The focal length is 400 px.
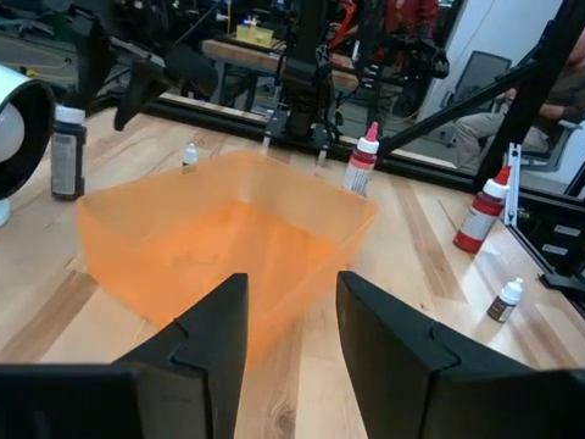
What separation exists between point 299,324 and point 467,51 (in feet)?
14.938

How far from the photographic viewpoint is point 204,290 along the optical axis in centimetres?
35.0

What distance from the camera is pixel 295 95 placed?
0.722m

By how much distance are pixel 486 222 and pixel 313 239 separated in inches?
9.28

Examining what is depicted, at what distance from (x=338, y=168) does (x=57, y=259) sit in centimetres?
50.7

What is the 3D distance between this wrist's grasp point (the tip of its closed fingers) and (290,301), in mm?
188

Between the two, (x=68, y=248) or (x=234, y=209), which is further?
(x=234, y=209)

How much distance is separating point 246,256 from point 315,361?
0.464ft

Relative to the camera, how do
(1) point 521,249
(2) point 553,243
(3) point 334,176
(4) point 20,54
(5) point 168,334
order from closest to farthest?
(5) point 168,334 < (1) point 521,249 < (3) point 334,176 < (2) point 553,243 < (4) point 20,54

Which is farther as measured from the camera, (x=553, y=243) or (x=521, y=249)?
(x=553, y=243)

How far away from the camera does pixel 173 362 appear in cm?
5.9

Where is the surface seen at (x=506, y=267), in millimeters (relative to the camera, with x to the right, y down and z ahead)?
(282, 64, 544)

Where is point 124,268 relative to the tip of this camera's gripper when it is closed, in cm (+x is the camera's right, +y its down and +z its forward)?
(-12.7, 1.7, 17.6)

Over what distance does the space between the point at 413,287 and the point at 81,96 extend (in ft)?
1.333

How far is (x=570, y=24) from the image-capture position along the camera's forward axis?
649 mm

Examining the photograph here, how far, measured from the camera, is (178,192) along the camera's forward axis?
0.410 meters

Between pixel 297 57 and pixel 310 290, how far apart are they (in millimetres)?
476

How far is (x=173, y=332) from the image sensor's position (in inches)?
2.73

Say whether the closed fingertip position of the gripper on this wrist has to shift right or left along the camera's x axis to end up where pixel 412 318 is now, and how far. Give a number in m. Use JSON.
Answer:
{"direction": "right", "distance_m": 0.022}

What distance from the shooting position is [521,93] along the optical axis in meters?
0.706

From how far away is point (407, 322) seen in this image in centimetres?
7.5

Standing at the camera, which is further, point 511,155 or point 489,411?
point 511,155

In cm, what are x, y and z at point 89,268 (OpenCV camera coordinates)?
(-17.4, 4.2, 32.4)

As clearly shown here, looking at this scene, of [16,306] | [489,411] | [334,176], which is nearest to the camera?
[489,411]

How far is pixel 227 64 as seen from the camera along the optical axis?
2075 mm

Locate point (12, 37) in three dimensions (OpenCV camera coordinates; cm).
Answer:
(-293.6, -191.6, 389.1)

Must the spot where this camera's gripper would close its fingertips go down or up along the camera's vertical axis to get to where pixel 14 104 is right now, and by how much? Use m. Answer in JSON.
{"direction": "up", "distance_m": 0.117}
